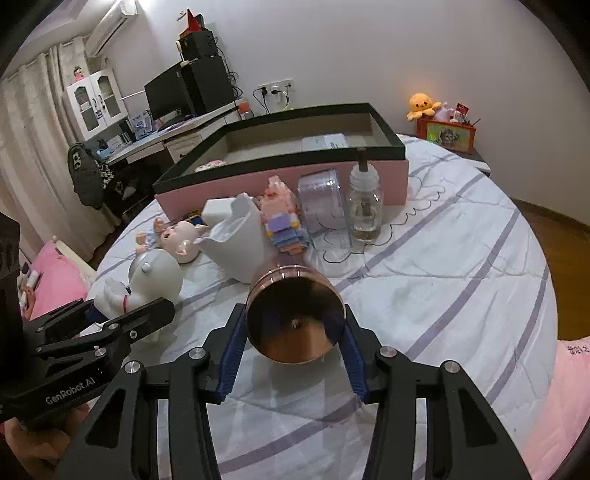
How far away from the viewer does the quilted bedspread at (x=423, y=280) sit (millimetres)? 137 mm
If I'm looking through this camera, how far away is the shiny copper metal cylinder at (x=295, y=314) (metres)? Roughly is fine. 0.10 m
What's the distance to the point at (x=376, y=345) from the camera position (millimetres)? 82 mm
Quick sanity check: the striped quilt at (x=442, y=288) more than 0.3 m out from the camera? No
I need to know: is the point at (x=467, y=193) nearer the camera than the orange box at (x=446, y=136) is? Yes
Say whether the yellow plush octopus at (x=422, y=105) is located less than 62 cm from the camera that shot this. No
